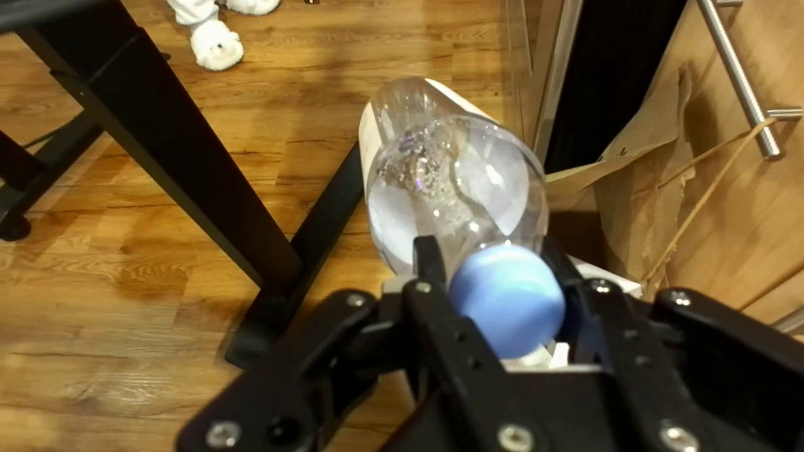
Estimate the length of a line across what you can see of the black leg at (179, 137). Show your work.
Physical size ≈ 8.7 cm
Edge pixels: (144, 168), (203, 117)
Size in pixels = √((203 - 144)² + (168 - 117)²) = 78 px
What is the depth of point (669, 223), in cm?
39.0
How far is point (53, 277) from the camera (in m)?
1.071
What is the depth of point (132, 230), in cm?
111.8
